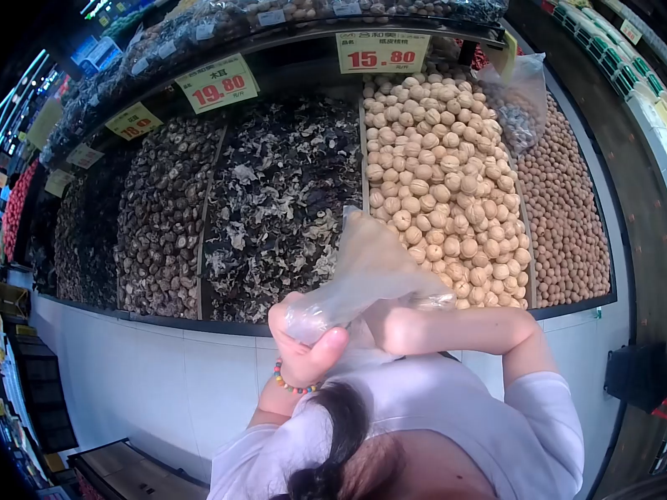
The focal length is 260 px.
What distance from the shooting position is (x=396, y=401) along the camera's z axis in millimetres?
222

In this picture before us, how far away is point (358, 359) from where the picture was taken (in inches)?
8.57

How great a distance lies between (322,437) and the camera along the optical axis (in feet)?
0.600

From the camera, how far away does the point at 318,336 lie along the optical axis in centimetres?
15.1

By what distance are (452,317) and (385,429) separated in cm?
15.2

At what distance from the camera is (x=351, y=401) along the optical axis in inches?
7.91

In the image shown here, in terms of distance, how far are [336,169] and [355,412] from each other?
1.642 ft

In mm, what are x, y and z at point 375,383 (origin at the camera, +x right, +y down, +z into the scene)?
(44, 145, 249)

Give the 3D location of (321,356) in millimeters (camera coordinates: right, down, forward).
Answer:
(-8, 67, 151)

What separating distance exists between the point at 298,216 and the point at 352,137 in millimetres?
239

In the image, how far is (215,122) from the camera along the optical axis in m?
0.675

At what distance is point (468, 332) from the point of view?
0.268 metres

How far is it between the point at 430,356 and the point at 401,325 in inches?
2.49

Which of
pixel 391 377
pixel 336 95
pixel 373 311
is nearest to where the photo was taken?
pixel 391 377

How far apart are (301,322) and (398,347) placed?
0.508 ft

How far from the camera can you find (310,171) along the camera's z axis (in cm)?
56.0

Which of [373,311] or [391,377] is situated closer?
[391,377]

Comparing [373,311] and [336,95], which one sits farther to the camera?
[336,95]

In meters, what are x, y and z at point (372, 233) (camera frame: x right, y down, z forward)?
(0.055, -0.024, 0.362)

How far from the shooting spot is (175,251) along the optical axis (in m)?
0.585

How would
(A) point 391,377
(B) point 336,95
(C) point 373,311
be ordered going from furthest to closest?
1. (B) point 336,95
2. (C) point 373,311
3. (A) point 391,377

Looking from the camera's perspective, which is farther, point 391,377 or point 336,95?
point 336,95

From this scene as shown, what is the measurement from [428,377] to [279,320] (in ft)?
0.600
